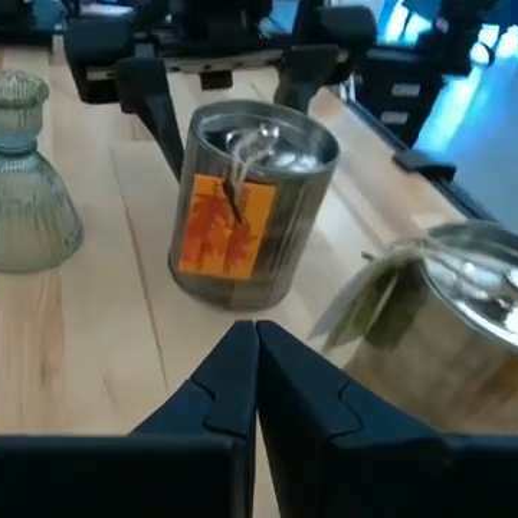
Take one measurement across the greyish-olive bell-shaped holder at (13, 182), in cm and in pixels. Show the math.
Real size ≈ 10.9 cm
Opposite edges: (20, 71), (20, 272)
Size in the image = 272 − 71 = 201 px
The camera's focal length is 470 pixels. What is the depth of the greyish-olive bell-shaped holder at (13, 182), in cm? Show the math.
Depth = focal length × real size ÷ size in the image = 470 × 10.9 ÷ 201 = 25.5 cm
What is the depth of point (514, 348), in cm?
15.2
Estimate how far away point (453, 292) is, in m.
0.172
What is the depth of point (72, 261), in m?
0.283
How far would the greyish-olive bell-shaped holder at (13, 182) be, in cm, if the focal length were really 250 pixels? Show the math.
Depth = focal length × real size ÷ size in the image = 250 × 10.9 ÷ 201 = 13.6 cm
